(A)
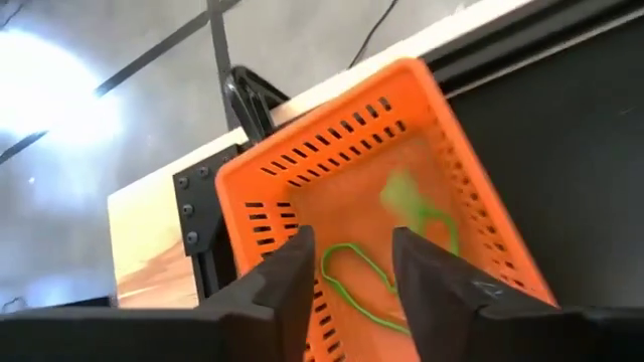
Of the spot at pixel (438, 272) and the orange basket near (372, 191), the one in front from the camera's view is the spot at pixel (438, 272).
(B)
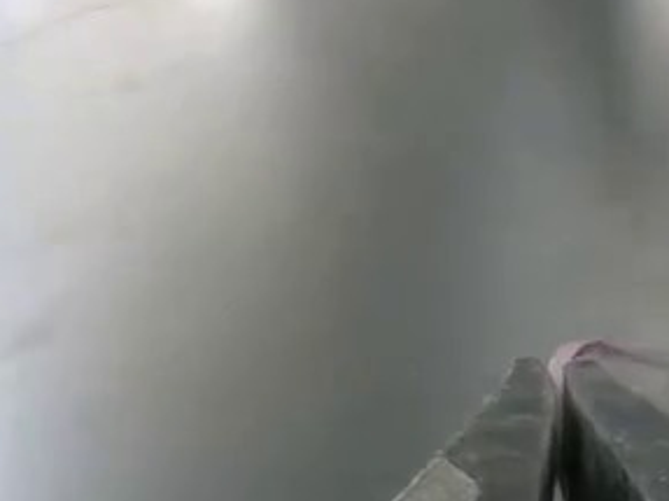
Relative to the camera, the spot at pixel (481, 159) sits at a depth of 22.6 cm.
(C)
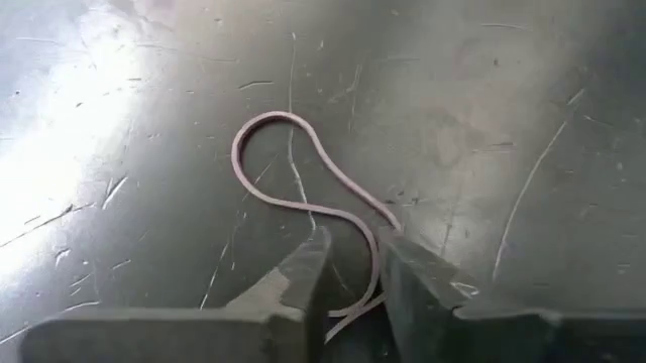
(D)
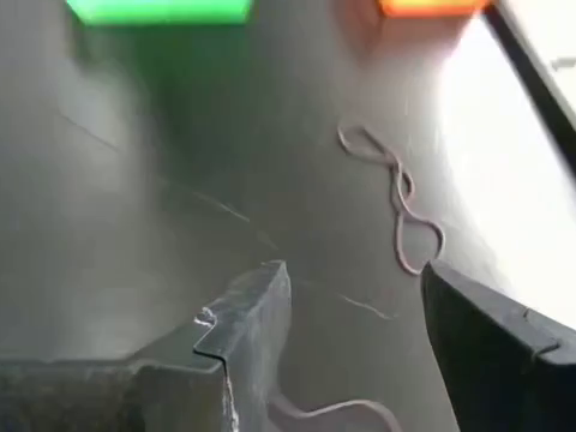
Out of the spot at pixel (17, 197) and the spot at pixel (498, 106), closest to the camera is the spot at pixel (17, 197).
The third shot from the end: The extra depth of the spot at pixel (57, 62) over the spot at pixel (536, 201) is 10.6 cm.
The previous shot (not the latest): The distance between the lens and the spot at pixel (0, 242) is 12.5 cm.
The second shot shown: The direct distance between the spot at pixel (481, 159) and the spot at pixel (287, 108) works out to 7.3 cm.
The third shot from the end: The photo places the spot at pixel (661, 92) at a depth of 21.9 cm.
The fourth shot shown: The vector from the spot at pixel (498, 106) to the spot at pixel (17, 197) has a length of 39.6 cm.
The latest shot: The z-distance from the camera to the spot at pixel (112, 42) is 30.6 cm.
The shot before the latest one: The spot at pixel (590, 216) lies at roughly 10.8 cm from the camera.
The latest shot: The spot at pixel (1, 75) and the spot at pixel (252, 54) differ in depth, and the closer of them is the spot at pixel (1, 75).
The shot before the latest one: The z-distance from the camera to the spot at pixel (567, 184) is 11.1 cm.
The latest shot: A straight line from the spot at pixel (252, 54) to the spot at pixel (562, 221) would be 30.3 cm long.
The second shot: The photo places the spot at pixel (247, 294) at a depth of 22.5 cm.
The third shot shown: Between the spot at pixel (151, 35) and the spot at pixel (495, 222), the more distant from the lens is the spot at pixel (151, 35).
